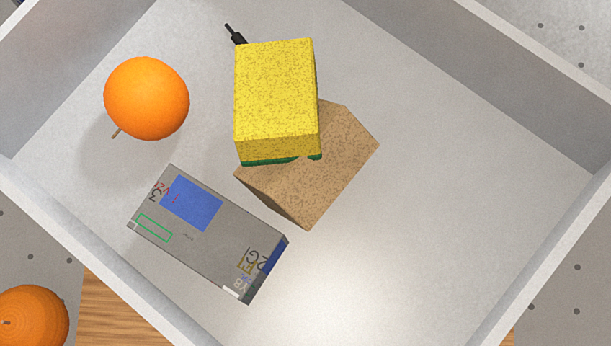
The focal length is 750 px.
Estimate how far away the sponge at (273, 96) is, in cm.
57.2
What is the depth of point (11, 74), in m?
0.57
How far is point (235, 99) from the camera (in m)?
0.53
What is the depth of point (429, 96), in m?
0.62
